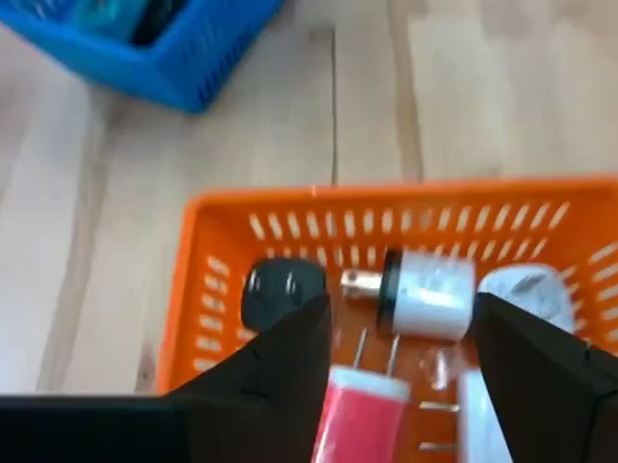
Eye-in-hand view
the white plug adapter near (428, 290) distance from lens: 0.149 meters
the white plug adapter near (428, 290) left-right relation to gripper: Right
